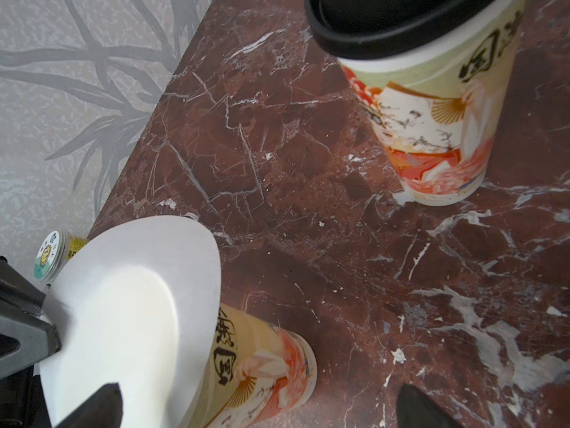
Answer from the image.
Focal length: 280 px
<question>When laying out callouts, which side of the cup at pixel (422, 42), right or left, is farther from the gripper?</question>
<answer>right</answer>
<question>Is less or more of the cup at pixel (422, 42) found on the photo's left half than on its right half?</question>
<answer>less</answer>
